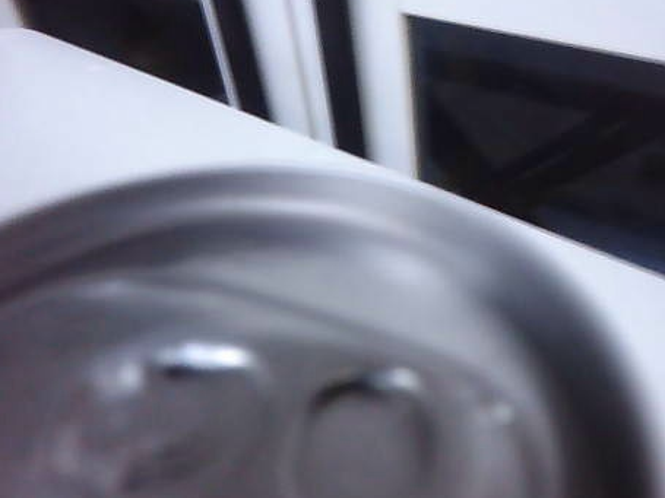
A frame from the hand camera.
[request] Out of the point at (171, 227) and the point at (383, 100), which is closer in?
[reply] the point at (171, 227)
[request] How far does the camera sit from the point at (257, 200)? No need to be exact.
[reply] 273 mm
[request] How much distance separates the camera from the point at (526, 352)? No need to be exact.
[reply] 196 mm
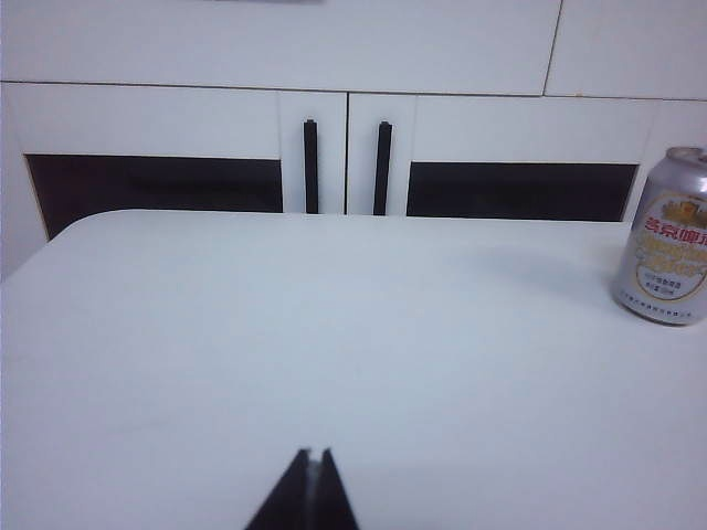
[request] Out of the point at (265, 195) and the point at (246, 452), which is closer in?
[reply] the point at (246, 452)
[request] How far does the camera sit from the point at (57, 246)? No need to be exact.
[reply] 441 mm
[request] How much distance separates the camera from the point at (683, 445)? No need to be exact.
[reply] 267 mm
